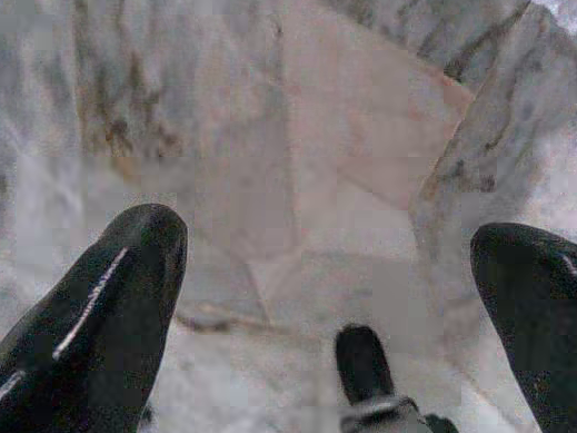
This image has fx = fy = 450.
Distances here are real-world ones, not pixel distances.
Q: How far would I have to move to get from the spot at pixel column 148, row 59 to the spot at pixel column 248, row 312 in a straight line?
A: 40.3 centimetres
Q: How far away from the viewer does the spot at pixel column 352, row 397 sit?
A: 61.2 centimetres
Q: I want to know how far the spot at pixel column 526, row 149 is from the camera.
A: 64.4 centimetres
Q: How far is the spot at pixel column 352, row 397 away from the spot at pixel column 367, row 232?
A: 22.8 centimetres
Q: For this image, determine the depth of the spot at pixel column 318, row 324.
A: 65.1 centimetres
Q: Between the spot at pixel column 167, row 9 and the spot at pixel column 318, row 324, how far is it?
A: 52.0 centimetres
